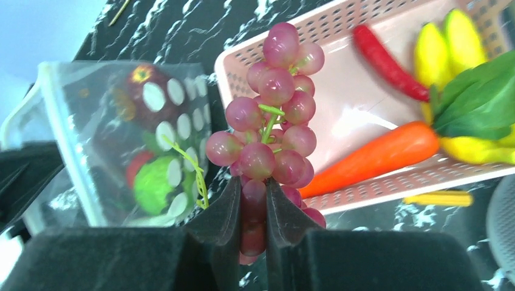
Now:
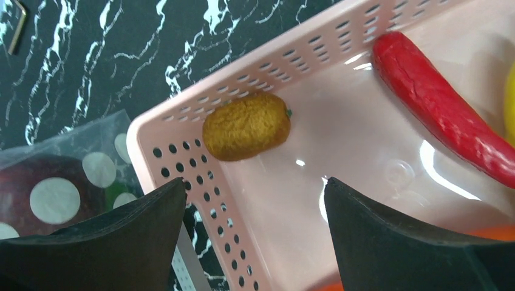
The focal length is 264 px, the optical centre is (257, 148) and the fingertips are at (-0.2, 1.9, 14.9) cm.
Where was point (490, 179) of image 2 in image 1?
[409, 107]
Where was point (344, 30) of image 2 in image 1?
[337, 15]
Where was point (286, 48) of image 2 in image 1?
[309, 19]
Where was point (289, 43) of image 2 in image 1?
[310, 17]
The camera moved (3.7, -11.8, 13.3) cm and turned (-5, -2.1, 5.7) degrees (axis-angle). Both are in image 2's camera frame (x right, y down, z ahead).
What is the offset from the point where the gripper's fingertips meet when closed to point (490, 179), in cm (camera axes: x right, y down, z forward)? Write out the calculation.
Same point in image 1: (409, 107)
Lens distortion: small
Without the rotation = (409, 107) rotated by (5, 2.1, -5.7) degrees = (419, 66)
Disparity in y = 66 - 179 = -113 px
Pixels from centre = 66 - 148 = -82 px
Depth = (focal length · move down - pixels from centre · move ahead) / disparity = (264 · (-11.8) - (-82) · 13.3) / (-113) = (-3115.2 - (-1090.6)) / (-113) = -2024.6 / (-113) = 17.9 cm
Right of the camera ≈ 16.0 cm
Down from the camera ≈ 2.2 cm
From the fingertips = (right, down, depth) - fingertips = (16.0, 2.2, 17.9) - (-0.2, 1.9, 14.9) = (16.2, 0.3, 3.0) cm
Would closing now pinch that exact spot? no
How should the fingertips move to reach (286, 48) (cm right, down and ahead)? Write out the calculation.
Same point in image 1: (309, 19)
Lens distortion: small
Without the rotation = (309, 19) rotated by (5, 2.1, -5.7) degrees = (307, -17)
Disparity in y = -17 - 48 = -65 px
Pixels from centre = -17 - 148 = -165 px
Depth = (focal length · move down - pixels from centre · move ahead) / disparity = (264 · (-11.8) - (-165) · 13.3) / (-65) = (-3115.2 - (-2194.5)) / (-65) = -920.7 / (-65) = 14.2 cm
Right of the camera = (x - centre x) · depth / focal length = (286 - 257) · 14.2 / 264 = 1.6 cm
Down from the camera = (y - centre y) · depth / focal length = (48 - 148) · 14.2 / 264 = -5.4 cm
From the fingertips = (right, down, depth) - fingertips = (1.6, -5.4, 14.2) - (-0.2, 1.9, 14.9) = (1.8, -7.3, -0.7) cm
Would closing now pinch that exact spot? no
